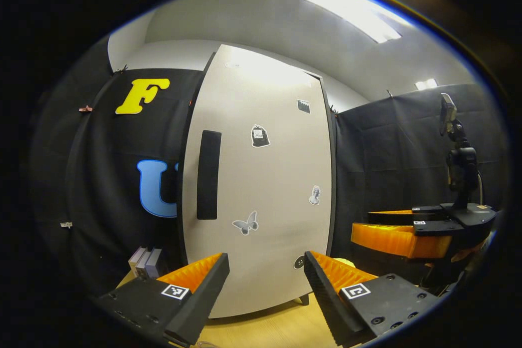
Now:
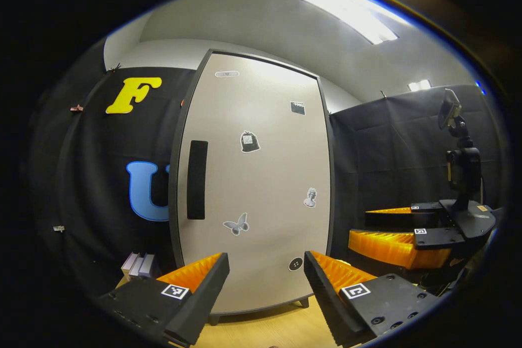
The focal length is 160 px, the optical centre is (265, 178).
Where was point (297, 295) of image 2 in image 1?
[298, 293]
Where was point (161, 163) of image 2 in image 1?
[171, 161]
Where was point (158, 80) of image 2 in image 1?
[166, 81]
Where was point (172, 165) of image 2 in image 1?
[180, 163]
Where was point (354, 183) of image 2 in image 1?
[360, 182]
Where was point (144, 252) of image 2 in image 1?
[152, 247]
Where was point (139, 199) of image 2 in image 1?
[149, 196]
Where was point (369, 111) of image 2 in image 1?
[375, 110]
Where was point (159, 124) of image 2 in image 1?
[168, 123]
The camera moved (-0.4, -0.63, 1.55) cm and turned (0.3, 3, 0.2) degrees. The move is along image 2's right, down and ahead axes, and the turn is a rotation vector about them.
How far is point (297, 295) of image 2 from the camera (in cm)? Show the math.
Match in image 1: (298, 293)
Lens distortion: too large to triangulate
Estimated depth ≈ 33.2 cm
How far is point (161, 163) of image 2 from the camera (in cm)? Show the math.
Match in image 1: (171, 161)
Lens distortion: too large to triangulate
Estimated depth ≈ 62.7 cm
